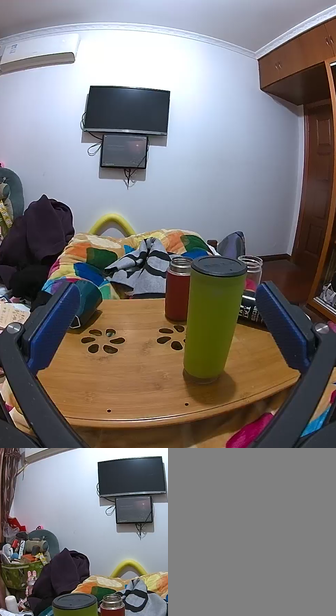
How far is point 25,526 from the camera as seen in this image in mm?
2409

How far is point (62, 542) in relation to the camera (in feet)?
7.257

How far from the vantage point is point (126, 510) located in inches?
72.17

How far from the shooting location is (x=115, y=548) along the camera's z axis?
1957mm

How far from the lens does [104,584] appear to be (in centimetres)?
105.1

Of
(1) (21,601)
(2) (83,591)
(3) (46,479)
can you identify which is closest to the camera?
(2) (83,591)

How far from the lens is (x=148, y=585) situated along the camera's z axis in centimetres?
104.4

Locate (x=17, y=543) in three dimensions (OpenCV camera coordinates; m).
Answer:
(-0.899, 0.121, 2.186)

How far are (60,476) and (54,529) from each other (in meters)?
0.704

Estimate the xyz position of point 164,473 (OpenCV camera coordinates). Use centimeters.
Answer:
(84.7, -68.7, 168.1)

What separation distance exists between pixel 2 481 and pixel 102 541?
172.8cm

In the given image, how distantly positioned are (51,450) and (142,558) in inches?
73.49

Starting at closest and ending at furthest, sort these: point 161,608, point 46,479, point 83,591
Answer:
point 161,608 < point 83,591 < point 46,479

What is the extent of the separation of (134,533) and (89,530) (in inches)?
21.16

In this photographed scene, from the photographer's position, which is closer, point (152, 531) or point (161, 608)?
point (161, 608)

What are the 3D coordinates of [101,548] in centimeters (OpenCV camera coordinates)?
(21.0, 19.4, 202.2)

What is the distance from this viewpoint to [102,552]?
202.0 cm

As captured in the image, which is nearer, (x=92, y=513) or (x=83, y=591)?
(x=83, y=591)

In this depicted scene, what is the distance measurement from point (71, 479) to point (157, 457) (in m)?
1.074

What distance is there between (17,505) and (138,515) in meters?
1.776

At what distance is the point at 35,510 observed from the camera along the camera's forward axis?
2367 mm

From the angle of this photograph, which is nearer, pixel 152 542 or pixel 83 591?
pixel 83 591

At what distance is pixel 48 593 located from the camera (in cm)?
114.8
